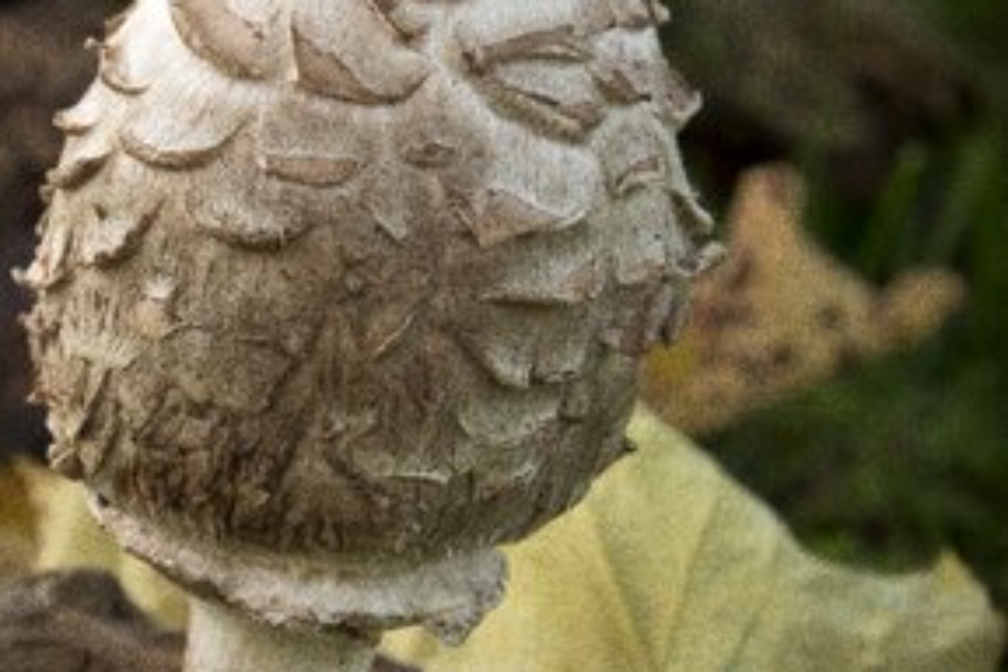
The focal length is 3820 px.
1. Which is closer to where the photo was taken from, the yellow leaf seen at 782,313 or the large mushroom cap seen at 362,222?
The large mushroom cap
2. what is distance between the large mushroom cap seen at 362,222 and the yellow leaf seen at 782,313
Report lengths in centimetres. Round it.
Around 16 centimeters
